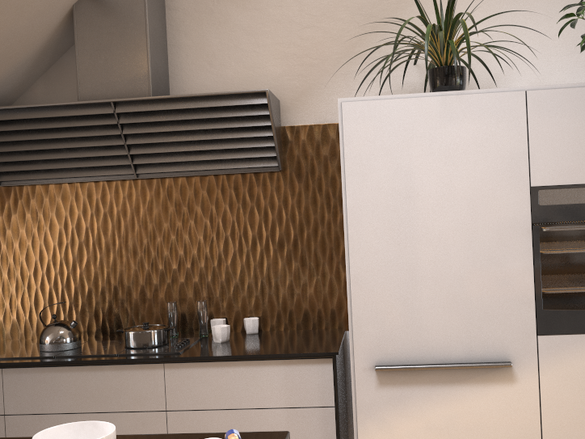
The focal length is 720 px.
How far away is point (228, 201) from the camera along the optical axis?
379 centimetres

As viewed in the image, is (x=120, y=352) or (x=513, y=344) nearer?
(x=513, y=344)

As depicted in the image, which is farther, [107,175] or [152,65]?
[107,175]

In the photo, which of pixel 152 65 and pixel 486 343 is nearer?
pixel 486 343

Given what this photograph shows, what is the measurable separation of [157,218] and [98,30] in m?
0.99

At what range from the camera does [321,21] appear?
3.71 meters

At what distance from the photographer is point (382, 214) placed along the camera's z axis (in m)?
2.91

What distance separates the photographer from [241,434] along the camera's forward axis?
2.05m

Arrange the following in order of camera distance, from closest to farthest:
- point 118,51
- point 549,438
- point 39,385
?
point 549,438 < point 39,385 < point 118,51

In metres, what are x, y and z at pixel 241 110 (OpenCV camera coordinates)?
(-0.24, -0.53, 3.48)

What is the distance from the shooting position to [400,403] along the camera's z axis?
9.54 feet

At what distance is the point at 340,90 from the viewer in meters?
3.70

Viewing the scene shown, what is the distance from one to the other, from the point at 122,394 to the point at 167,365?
0.82 feet

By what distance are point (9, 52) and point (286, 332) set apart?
1928 mm

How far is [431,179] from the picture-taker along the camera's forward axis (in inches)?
113

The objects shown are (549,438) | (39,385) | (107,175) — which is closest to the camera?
(549,438)

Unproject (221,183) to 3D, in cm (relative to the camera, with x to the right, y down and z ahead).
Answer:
(-37, -19, 379)

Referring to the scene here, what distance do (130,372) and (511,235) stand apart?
177 centimetres

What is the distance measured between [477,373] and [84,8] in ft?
8.26

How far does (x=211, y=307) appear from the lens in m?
3.81

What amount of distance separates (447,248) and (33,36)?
224 centimetres

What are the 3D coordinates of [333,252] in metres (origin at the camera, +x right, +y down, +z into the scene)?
(0.21, 0.17, 3.72)

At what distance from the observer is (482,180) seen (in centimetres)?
286
